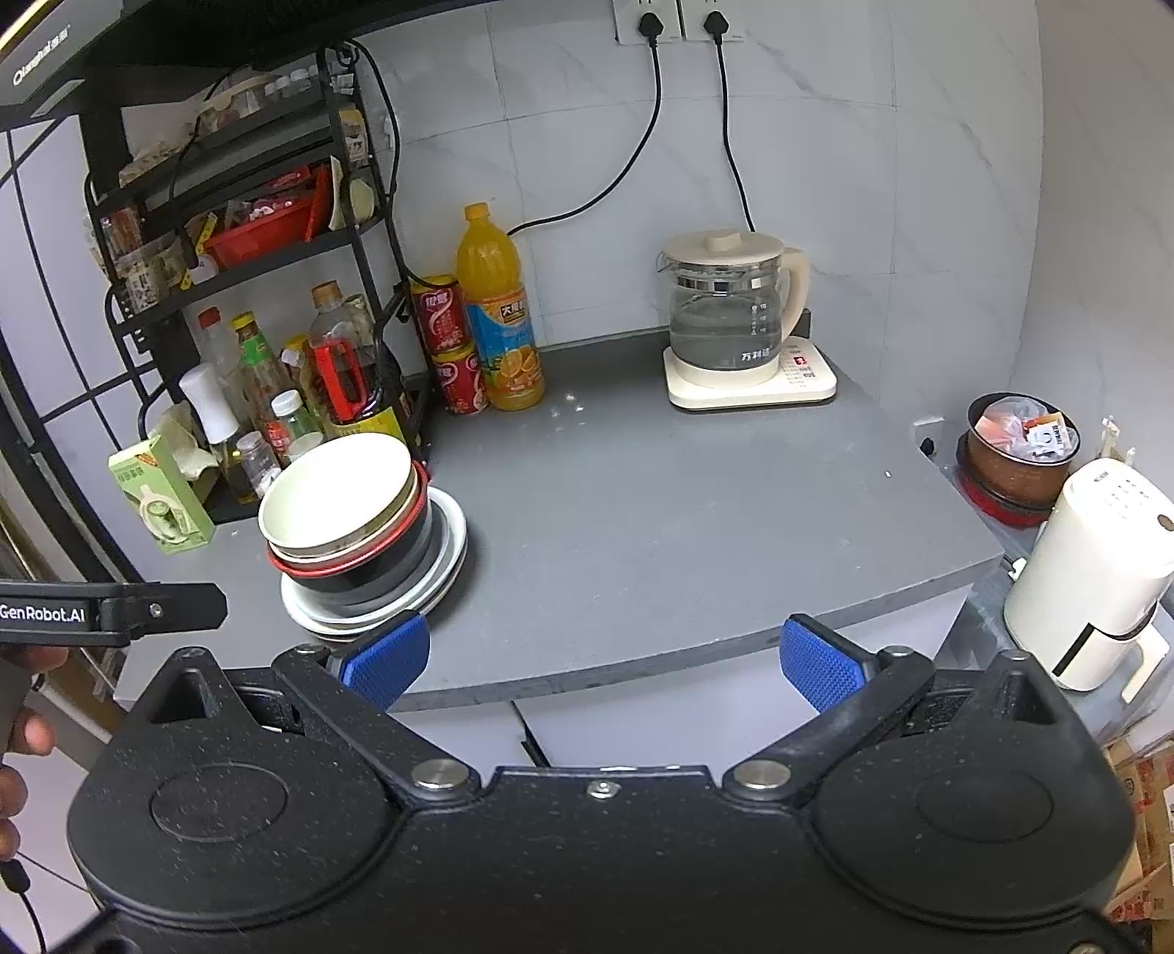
When the white bowl at x=332, y=492 is dragged toward the photo's centre, which side of it leads, left or right?
right

Would panning the wrist camera slightly right bring the white bowl at x=332, y=492 nearer the image centre?
no

